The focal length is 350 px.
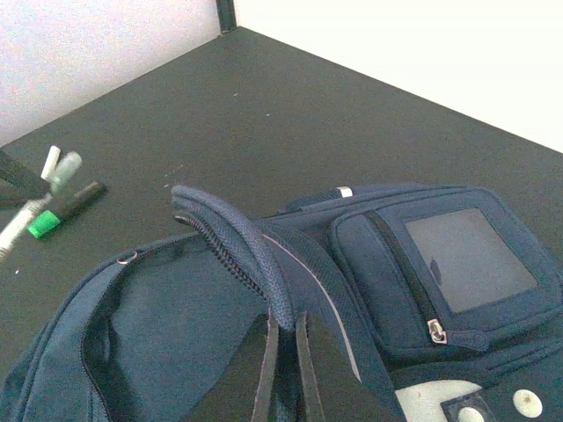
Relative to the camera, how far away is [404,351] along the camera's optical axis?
0.775 feet

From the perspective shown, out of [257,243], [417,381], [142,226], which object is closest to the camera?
[257,243]

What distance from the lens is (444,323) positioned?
0.249m

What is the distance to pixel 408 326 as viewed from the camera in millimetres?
246

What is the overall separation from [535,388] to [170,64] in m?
0.731

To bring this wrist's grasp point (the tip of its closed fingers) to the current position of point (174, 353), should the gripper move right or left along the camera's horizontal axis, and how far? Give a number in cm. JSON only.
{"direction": "left", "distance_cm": 6.5}

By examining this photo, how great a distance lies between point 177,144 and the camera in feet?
1.740

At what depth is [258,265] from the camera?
0.314ft

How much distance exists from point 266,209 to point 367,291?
208 mm

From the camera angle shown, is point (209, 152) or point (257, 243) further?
point (209, 152)

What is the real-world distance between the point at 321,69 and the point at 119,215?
443 millimetres

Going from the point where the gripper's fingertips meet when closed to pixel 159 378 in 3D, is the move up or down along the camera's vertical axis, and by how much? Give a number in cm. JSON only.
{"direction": "down", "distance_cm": 6.4}

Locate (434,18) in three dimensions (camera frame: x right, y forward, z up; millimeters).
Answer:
(229, 499, 285)

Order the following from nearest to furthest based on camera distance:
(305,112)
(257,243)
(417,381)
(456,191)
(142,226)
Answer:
(257,243) < (417,381) < (456,191) < (142,226) < (305,112)

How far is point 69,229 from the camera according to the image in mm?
438

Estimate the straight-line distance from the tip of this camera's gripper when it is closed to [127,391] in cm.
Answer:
15.5

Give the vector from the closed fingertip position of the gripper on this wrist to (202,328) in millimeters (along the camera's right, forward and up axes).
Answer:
(-49, 116, -38)

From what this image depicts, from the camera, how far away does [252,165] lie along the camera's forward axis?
49.3 cm

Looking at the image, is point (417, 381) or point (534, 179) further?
point (534, 179)

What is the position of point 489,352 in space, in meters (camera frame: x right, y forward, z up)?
(0.151, 0.243, -0.101)

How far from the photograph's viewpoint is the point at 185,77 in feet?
2.143

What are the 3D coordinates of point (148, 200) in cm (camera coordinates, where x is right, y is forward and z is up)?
(-17.4, 46.0, 1.5)

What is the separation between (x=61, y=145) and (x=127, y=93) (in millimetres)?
157

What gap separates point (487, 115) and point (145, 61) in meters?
0.638

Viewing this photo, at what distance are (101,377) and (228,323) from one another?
7.9 centimetres

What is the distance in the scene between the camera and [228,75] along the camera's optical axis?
65.0 centimetres
